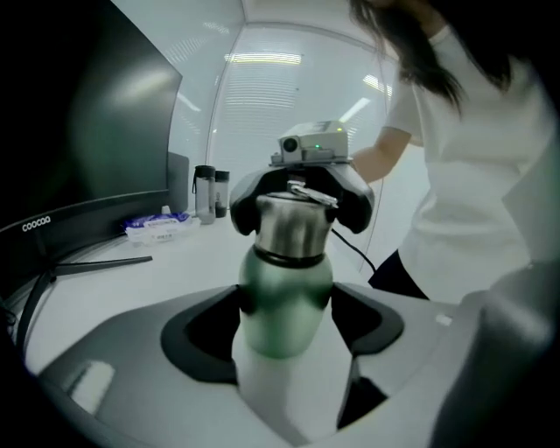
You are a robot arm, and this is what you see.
The spot at (247,332) has a depth from the camera of 10.1 centimetres.
Relative to the camera, the spot at (326,337) sits at a depth of 10.7 centimetres.
The spot at (197,287) appears at a camera distance of 15.7 centimetres.
The camera sees the spot at (220,267) at a depth of 21.3 centimetres.
The distance from the camera to the spot at (336,241) comes out to 83.4 centimetres.
Looking through the camera, the spot at (176,152) is about 44.0 centimetres away.
A straight line from the spot at (197,287) to the spot at (336,241) would be 83.5 centimetres long.
